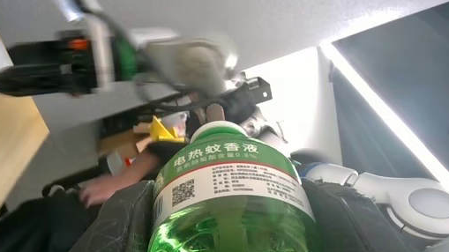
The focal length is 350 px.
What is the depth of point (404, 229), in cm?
28.6
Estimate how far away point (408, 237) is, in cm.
28.3
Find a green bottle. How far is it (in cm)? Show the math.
Position in the image: (235, 221)
Opposite edges: (153, 210), (314, 223)
Apparent size = sqrt((314 - 153)^2 + (223 - 210)^2) = 162 px
Physical size: about 3.7 cm
Distance = focal length * physical size / apparent size = 350 * 3.7 / 162 = 8.0 cm
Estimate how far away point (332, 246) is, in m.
0.077
